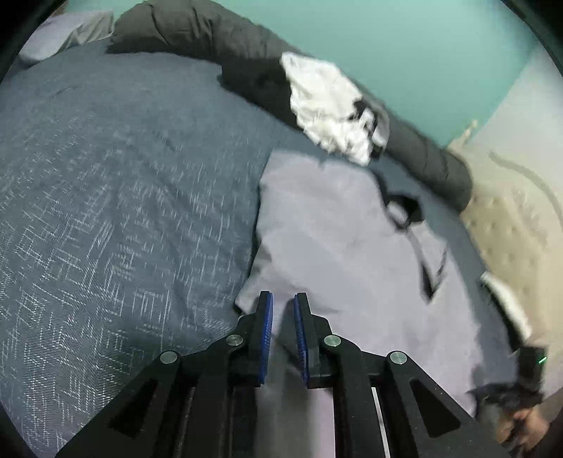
Checking: how far is the surface at (343,224) from my camera right now (cm)?

20.8

What's the depth of the surface at (223,175) in this frame (cm)?

19.7

Depth reading at the surface at (355,129) (cm)?

45.8

Not the pixel distance, the real one: how far is the surface at (258,67) from the surface at (214,122) (cm)?

25.8

Compared with the surface at (339,122), is the surface at (214,122) farther from the camera? Reply YES or NO.

NO

At what distance from the camera does the surface at (258,67) appear (cm)?

37.8

Need depth of the surface at (331,82) from the camera. Report lengths in cm.

42.7

